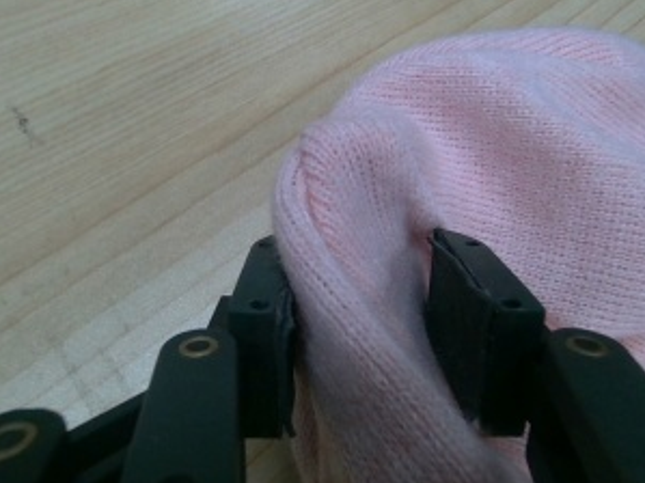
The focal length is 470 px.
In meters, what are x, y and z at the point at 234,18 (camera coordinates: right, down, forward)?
(-0.030, -0.077, 0.161)

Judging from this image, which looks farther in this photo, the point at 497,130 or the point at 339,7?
the point at 339,7

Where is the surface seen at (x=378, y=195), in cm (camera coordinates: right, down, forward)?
(1.2, -1.0, 9.9)

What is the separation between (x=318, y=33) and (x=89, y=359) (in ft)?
0.411

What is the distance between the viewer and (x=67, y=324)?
123 mm

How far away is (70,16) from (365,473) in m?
0.166

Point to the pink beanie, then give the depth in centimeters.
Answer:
[553,190], 11.9 centimeters

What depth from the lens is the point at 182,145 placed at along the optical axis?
0.143m

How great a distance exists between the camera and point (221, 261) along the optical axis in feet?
0.433

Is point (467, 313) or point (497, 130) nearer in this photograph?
point (467, 313)

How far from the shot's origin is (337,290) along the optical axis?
0.083 meters

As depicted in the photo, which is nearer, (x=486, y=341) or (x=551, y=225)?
(x=486, y=341)

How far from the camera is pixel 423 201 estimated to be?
111 mm

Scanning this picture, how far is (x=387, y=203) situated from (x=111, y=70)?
0.106 meters

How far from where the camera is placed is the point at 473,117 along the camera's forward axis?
0.125m

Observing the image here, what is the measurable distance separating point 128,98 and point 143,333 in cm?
7.5

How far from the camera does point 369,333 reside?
0.079 m

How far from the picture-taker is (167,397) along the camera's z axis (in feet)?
0.196
